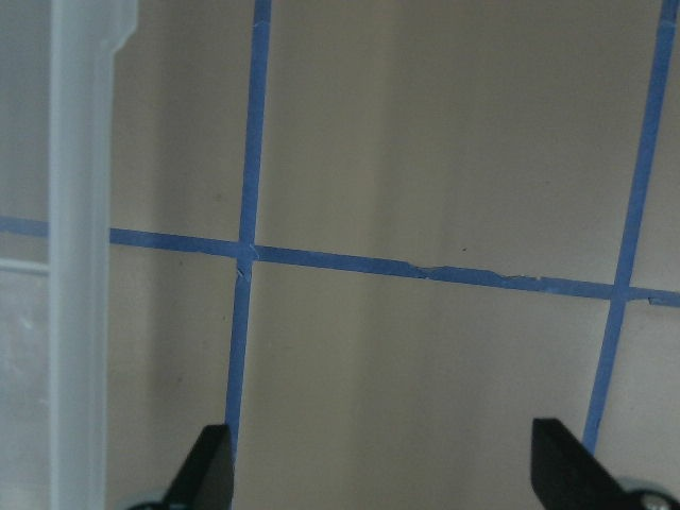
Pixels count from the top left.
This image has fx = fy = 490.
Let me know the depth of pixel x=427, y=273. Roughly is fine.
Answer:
roughly 31 cm
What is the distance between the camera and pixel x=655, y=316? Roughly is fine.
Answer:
roughly 31 cm
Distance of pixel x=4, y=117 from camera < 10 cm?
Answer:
no
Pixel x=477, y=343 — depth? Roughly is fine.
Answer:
roughly 32 cm
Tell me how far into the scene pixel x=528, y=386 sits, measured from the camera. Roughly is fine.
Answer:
roughly 32 cm
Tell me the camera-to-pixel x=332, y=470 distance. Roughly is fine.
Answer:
roughly 33 cm
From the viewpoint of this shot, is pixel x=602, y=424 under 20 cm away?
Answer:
no
